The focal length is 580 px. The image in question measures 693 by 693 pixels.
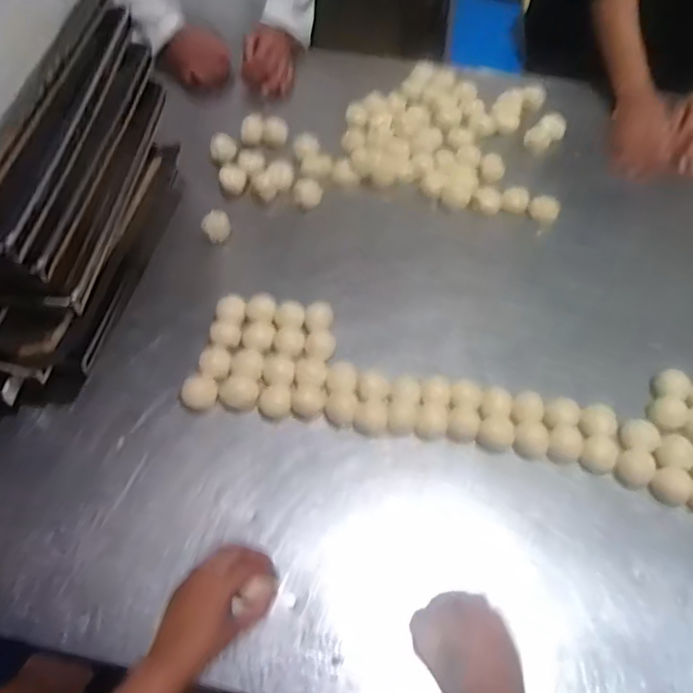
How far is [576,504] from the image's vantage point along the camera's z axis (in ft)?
2.217

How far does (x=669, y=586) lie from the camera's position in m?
0.633

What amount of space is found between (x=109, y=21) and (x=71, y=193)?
20.4cm

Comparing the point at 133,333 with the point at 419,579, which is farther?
the point at 133,333

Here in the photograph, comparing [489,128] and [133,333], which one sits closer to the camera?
[133,333]

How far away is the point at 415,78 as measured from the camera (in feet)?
3.346

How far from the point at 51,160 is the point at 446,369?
0.540m

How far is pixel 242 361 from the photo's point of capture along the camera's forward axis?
2.419 ft

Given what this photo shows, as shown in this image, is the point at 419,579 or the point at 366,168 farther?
the point at 366,168

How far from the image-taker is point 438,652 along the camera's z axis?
0.575 m

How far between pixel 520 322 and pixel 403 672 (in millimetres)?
485

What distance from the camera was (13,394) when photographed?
69.1 centimetres

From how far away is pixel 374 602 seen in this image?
24.04 inches

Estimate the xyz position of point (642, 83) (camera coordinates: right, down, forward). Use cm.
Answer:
(46.9, -41.7, 91.5)

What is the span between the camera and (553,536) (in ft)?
2.181

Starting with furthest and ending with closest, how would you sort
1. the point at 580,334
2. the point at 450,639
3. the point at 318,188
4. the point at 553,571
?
the point at 318,188
the point at 580,334
the point at 553,571
the point at 450,639

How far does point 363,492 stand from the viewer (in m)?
0.672

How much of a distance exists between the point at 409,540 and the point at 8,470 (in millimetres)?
457

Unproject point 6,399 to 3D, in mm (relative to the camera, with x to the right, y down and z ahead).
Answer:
(-404, 64, 685)

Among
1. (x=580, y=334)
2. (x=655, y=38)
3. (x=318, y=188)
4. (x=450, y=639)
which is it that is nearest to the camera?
(x=450, y=639)

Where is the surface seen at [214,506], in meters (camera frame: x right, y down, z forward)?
(-0.151, 0.183, 0.659)

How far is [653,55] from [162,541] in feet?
3.756

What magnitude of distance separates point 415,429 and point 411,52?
50.20 inches
